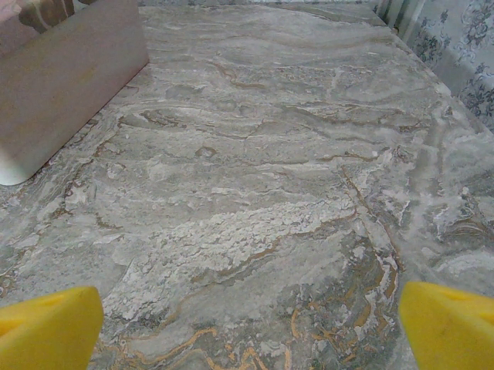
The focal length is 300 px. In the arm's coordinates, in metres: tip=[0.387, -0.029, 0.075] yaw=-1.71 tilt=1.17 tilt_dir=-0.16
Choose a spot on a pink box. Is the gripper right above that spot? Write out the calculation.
Pink box: pixel (60, 73)
Where the gripper would land: (246, 348)
Error right in the picture ≈ -0.121 m
Error up in the picture ≈ 0.151 m
Picture right, in the arm's axes = (cos(yaw), sin(yaw)) = (cos(-1.71), sin(-1.71)) = (-0.139, -0.990)
Picture up, in the arm's axes = (-sin(yaw), cos(yaw)) = (0.990, -0.139)
Move = error right * picture right + error up * picture up = -0.121 * (-0.139, -0.990) + 0.151 * (0.990, -0.139) = (0.166, 0.099) m
Target = tip + move = (0.387, -0.029) + (0.166, 0.099) = (0.553, 0.070) m
Length of the move = sqrt(0.166^2 + 0.099^2) = 0.193 m
Lined up (within 0.02 m)? 0.193 >= 0.02, so no
